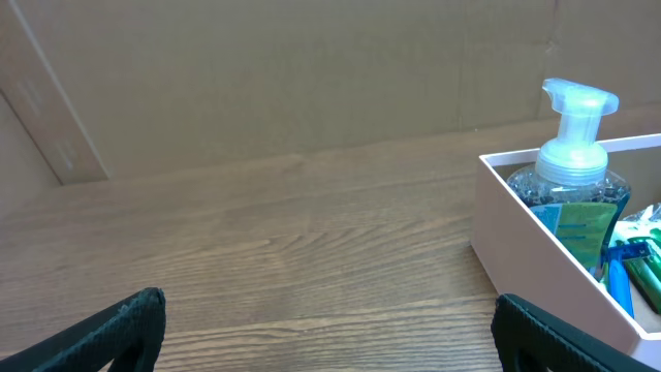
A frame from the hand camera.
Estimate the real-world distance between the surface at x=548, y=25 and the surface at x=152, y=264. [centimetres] The distance is about 67.1cm.
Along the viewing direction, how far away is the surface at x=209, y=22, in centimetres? The camera is 49.9cm from the surface at x=209, y=22.
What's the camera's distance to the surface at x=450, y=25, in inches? Around 20.5in.
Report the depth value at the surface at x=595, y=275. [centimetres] Looks like 25.9cm.
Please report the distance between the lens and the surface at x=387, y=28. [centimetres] That's 51.8cm.
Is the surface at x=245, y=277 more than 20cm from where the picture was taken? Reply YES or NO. YES
